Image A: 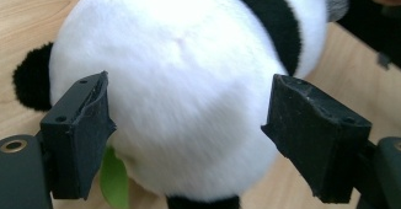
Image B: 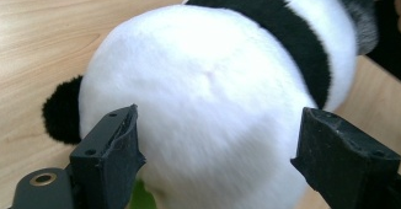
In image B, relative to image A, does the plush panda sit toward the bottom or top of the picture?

bottom

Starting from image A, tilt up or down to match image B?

up

